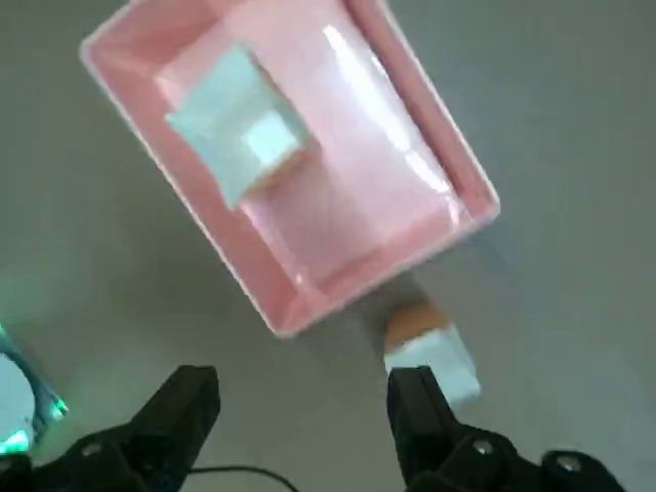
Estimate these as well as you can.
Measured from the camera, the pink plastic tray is 44.0 centimetres away.
